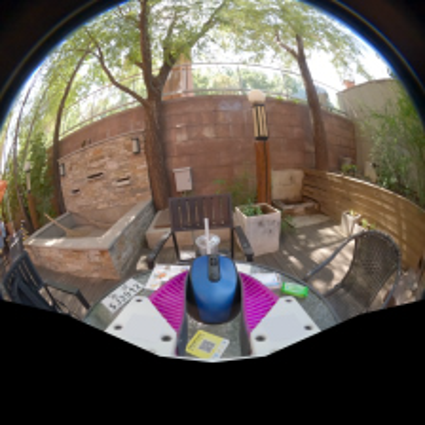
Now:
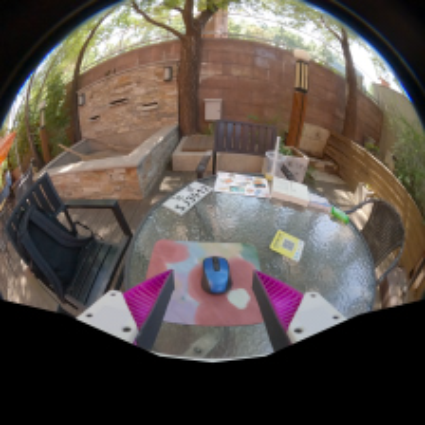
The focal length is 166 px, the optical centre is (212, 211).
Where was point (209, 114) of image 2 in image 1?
[180, 185]
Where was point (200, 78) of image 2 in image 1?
[166, 147]
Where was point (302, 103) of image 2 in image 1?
[265, 152]
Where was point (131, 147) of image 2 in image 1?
[110, 223]
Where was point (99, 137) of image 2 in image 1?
[81, 212]
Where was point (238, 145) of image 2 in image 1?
[194, 221]
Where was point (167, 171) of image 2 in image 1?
[144, 249]
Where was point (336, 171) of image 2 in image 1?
[318, 209]
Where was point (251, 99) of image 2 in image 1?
[218, 161]
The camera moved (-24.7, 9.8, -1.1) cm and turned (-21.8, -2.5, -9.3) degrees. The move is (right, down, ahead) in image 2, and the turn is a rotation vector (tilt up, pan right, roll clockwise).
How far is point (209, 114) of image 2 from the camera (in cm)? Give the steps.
Same point in image 1: (180, 185)
Lens distortion: too large to triangulate
Depth: about 276.7 cm
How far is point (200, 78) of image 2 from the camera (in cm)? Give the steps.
Same point in image 1: (166, 147)
Lens distortion: too large to triangulate
Depth: about 240.3 cm
